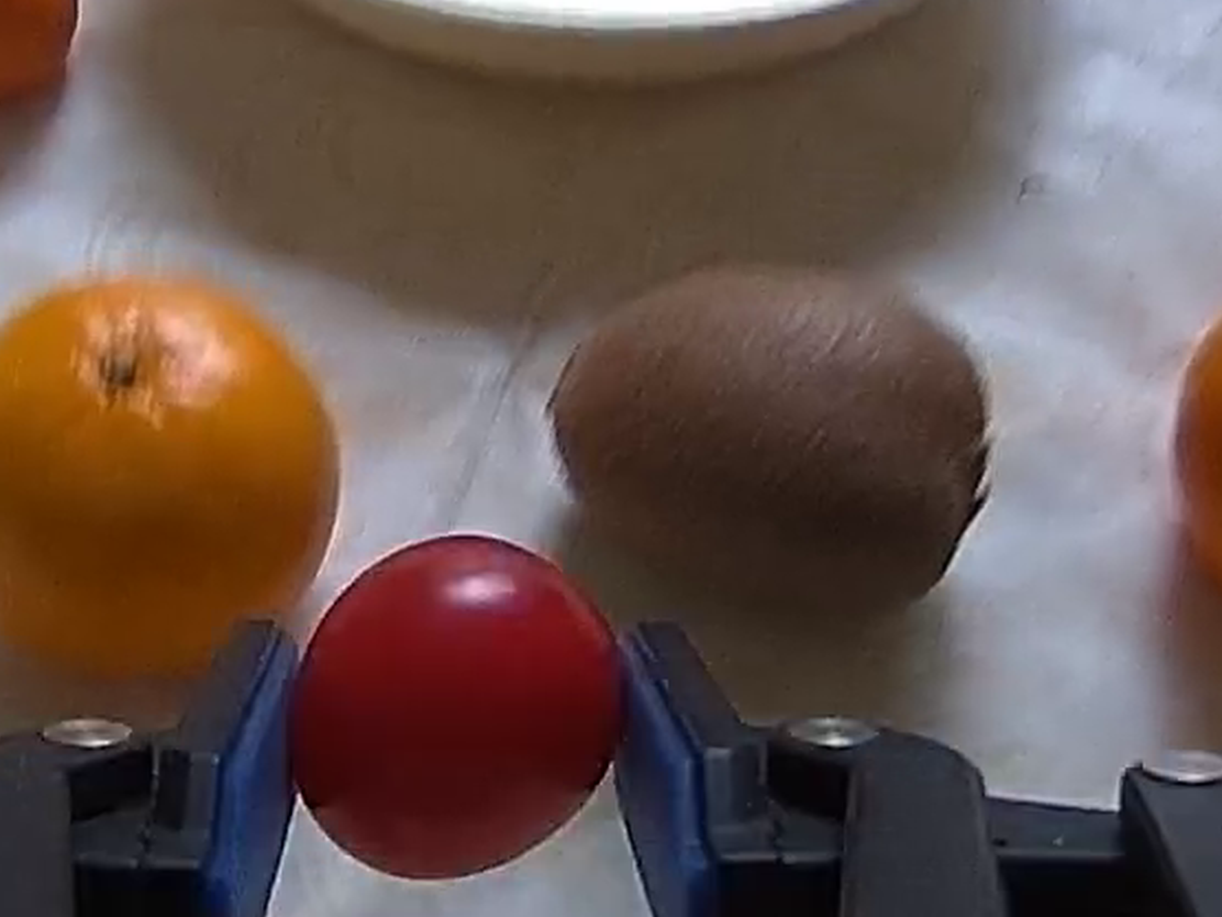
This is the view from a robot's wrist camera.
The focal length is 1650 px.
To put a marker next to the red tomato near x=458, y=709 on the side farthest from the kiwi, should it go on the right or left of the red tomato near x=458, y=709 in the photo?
left

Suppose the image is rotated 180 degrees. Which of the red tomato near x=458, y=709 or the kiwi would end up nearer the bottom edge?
the kiwi

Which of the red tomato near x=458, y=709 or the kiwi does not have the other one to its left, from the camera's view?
the red tomato

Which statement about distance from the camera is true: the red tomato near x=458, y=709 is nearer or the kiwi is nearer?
the red tomato is nearer

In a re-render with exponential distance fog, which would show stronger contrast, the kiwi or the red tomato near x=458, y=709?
the red tomato

